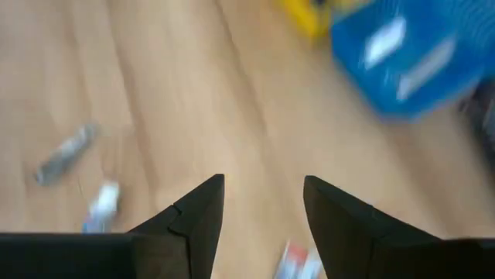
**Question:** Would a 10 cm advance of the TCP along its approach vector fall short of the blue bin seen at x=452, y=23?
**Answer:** yep

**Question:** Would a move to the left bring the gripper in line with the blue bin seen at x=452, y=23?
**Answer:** nope

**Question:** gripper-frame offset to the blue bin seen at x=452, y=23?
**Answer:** 21.0 cm right, 7.9 cm up, 19.6 cm forward

